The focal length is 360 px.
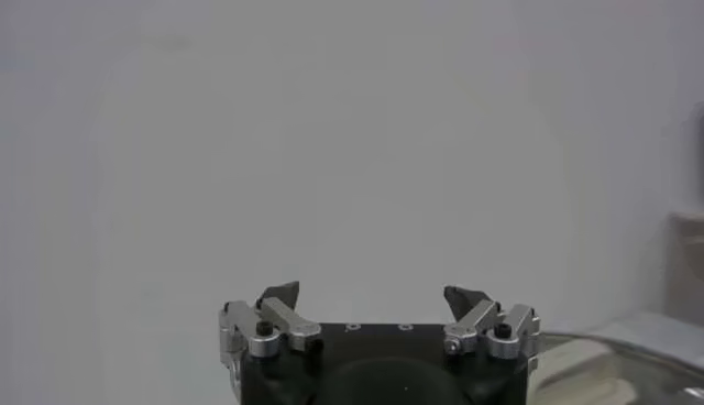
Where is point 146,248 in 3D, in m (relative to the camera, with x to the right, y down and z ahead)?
(-0.273, 0.058, 0.474)

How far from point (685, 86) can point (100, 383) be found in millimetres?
1219

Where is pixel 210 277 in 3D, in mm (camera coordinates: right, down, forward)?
(-200, 103, 504)

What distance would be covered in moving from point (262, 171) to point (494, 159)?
1.313 feet

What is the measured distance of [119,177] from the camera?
45.3 cm

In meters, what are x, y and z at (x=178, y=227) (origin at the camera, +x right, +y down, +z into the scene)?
(-0.235, 0.031, 0.482)

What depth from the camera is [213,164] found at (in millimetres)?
487

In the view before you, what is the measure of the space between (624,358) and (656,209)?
347 mm

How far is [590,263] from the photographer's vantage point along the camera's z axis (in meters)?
0.760

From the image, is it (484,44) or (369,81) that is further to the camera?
(484,44)

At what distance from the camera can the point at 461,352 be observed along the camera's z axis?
150 millimetres

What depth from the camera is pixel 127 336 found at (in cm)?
48.0

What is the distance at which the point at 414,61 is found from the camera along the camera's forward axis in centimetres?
56.5

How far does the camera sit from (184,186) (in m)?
0.479

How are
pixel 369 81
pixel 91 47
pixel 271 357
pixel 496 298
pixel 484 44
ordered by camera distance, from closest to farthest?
pixel 271 357, pixel 91 47, pixel 369 81, pixel 484 44, pixel 496 298

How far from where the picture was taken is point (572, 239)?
73.2cm

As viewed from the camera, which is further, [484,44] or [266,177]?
[484,44]

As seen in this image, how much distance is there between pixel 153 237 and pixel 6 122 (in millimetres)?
201

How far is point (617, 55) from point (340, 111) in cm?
59.1

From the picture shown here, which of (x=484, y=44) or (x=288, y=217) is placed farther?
(x=484, y=44)

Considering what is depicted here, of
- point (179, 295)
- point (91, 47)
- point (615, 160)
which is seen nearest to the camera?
point (91, 47)

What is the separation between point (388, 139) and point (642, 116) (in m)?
0.592

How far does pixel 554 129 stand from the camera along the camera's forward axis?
678 mm
